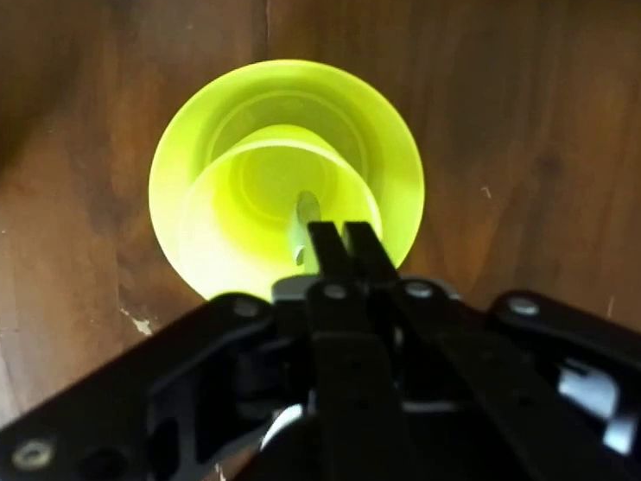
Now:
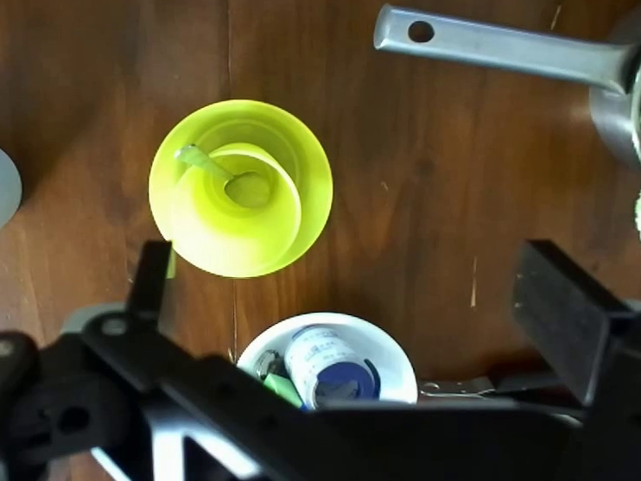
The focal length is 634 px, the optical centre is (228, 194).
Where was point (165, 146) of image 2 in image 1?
[174, 127]
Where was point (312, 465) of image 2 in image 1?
on the gripper
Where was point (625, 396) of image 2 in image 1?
on the gripper
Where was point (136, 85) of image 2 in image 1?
[132, 38]
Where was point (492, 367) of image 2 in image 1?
hidden
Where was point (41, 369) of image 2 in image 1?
on the gripper
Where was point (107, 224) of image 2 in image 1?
[92, 233]
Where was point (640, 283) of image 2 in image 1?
out of view
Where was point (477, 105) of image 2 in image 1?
[636, 77]
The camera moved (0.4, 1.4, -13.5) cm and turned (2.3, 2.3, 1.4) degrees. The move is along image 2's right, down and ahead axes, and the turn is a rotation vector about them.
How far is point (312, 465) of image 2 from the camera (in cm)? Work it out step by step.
Match in image 1: it moves with the camera, so can't triangulate
Depth by eye ≈ 7.4 cm
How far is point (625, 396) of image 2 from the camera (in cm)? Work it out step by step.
Match in image 1: it moves with the camera, so can't triangulate
Depth by eye ≈ 8.9 cm
